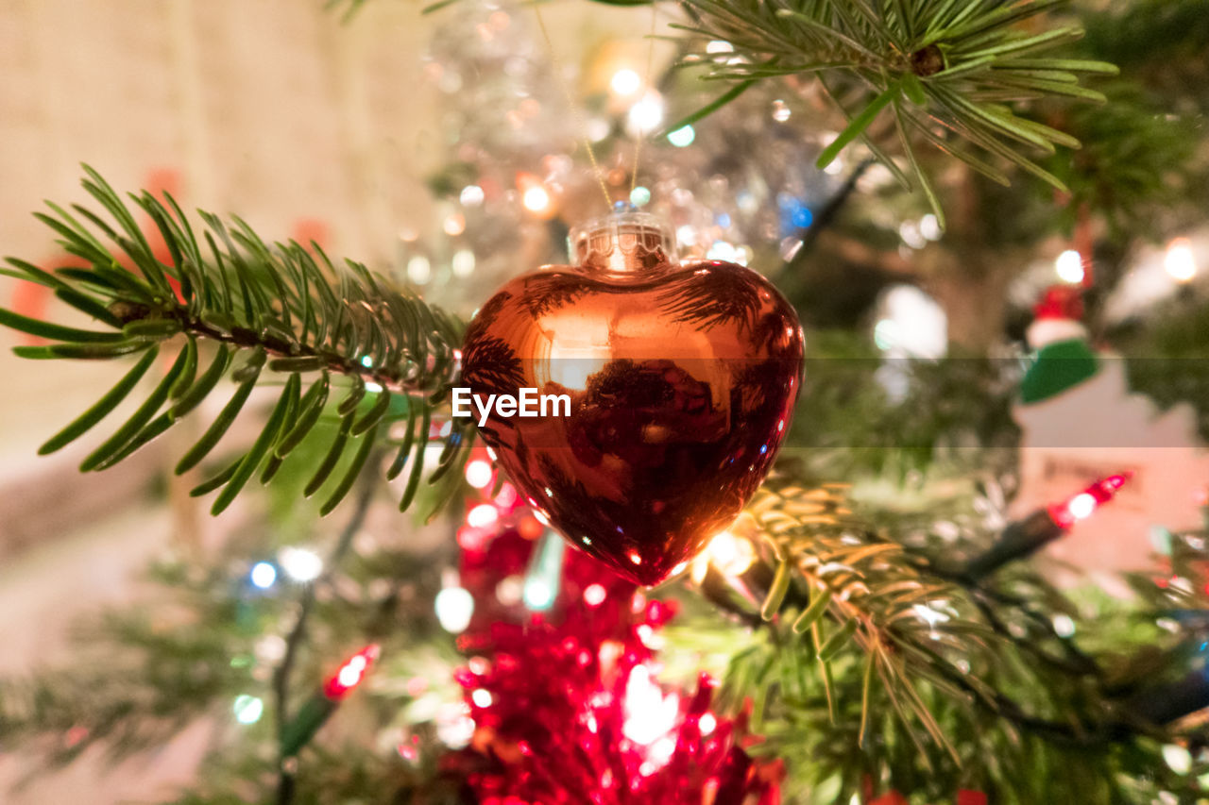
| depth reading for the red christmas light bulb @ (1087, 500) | 16.4cm |
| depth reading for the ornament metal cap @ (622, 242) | 13.4cm |
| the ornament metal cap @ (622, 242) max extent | 1.8cm |
